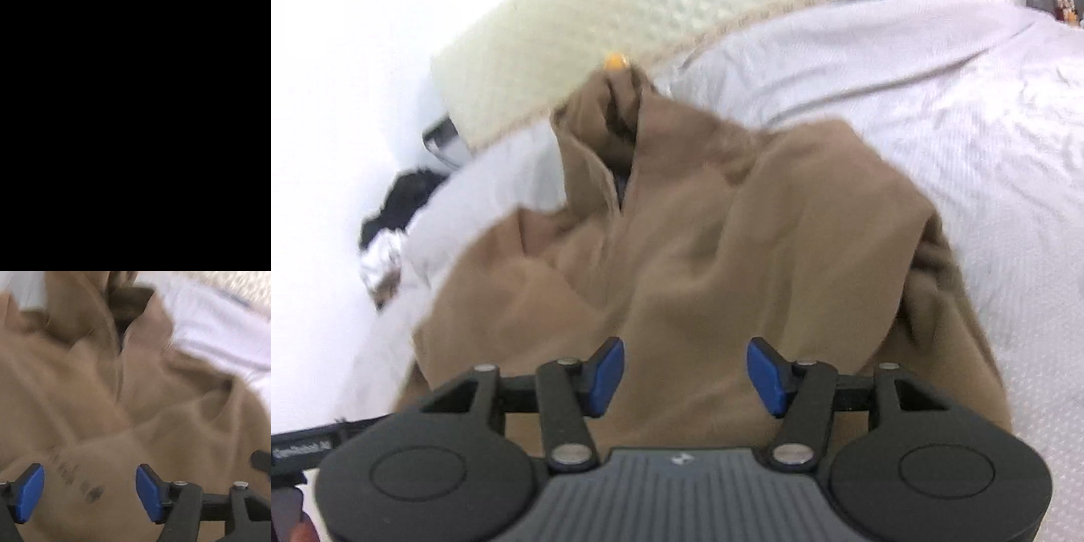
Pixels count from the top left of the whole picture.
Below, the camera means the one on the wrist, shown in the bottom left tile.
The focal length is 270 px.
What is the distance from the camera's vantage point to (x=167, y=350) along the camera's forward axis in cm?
57.7

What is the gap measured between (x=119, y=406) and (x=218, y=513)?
0.801 ft

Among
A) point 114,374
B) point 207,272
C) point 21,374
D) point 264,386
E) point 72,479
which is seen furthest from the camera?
point 207,272

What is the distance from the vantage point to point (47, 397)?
27.5 cm

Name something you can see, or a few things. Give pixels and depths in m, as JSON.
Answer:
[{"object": "brown hooded sweatshirt", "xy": [77, 381], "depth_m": 0.317}, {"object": "printed lettering", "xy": [77, 476], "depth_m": 0.223}]

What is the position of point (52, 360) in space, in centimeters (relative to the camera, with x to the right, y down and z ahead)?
(-10.1, -5.8, 33.3)

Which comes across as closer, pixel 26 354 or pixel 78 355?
pixel 26 354

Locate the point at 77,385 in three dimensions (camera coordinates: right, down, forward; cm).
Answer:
(-6.5, -2.4, 31.3)

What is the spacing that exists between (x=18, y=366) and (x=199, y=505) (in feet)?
0.805

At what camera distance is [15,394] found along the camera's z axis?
0.823 feet

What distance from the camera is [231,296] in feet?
3.398

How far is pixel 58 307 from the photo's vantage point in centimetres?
48.4

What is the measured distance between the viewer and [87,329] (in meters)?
0.468

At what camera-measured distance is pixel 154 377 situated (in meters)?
0.452

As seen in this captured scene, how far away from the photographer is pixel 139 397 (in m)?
0.388

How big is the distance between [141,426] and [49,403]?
0.113 meters

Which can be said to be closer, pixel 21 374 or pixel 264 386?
pixel 21 374

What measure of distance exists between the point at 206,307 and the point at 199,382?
0.328m
